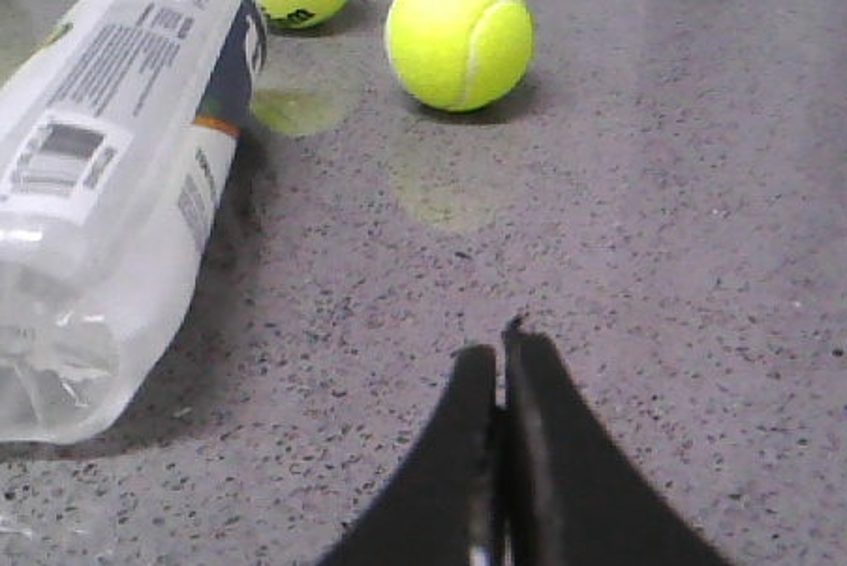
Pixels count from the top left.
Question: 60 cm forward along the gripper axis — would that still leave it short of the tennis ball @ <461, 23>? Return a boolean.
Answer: false

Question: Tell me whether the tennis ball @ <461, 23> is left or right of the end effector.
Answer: left

